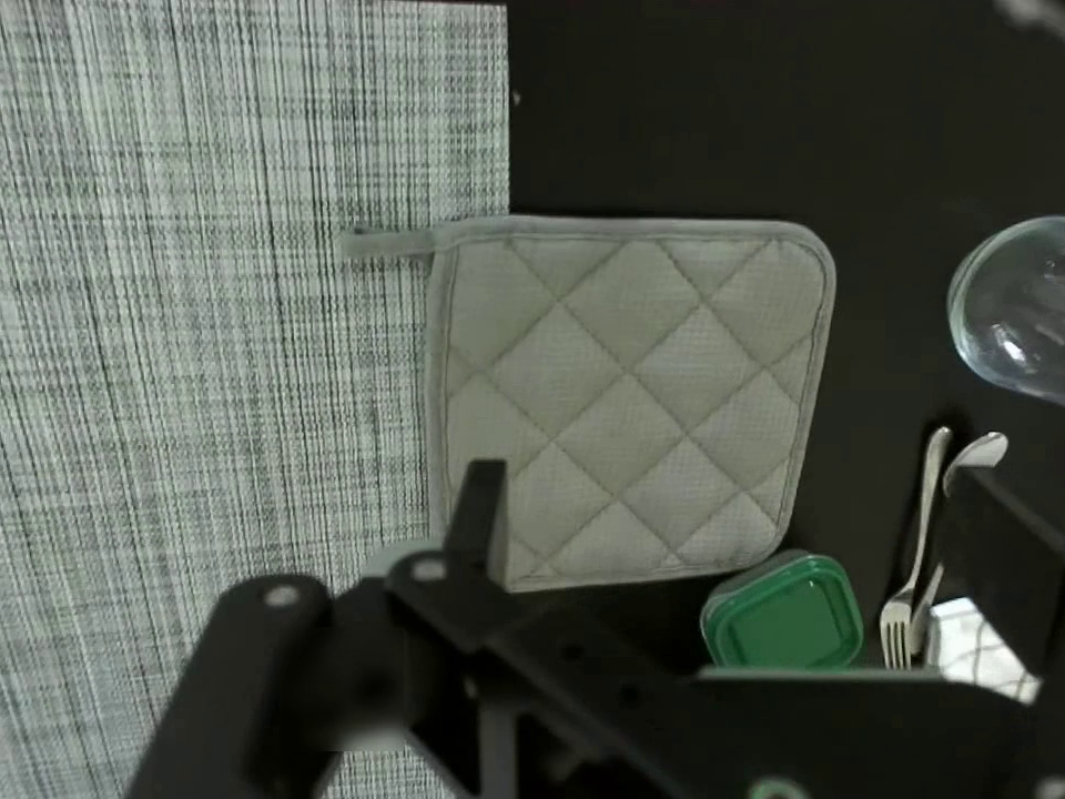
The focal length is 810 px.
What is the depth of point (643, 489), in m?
0.439
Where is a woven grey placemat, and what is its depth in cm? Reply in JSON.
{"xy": [139, 434], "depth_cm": 37.2}
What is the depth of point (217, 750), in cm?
8.1
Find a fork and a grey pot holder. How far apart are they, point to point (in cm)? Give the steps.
Fork: pixel (899, 606), depth ≈ 52.6 cm
Grey pot holder: pixel (627, 331), depth ≈ 39.8 cm
Offset in the image plane ≈ 24.9 cm
Depth offset = 52.6 − 39.8 = 12.8 cm
Straight-line distance = √(offset in the image plane² + depth offset²) = √(24.9² + 12.8²) = 28.0 cm
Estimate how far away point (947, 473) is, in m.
0.486
